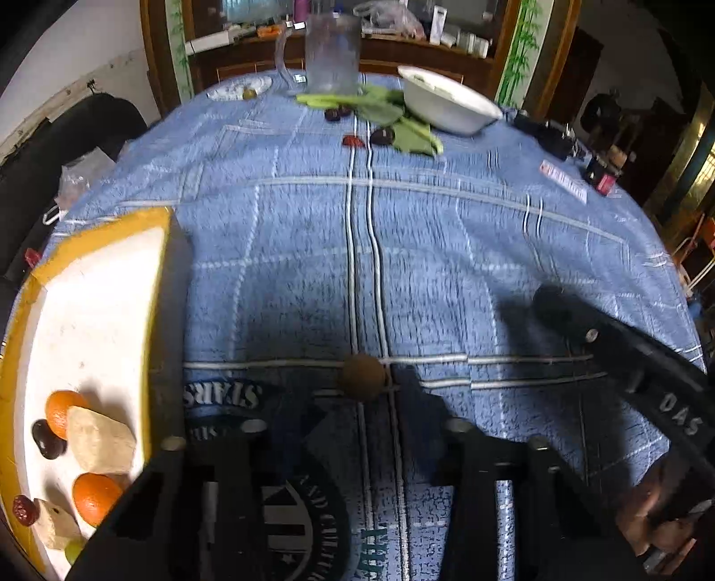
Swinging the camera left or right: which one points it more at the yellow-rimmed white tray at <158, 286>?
left
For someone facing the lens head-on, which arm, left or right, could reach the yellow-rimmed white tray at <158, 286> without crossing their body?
right
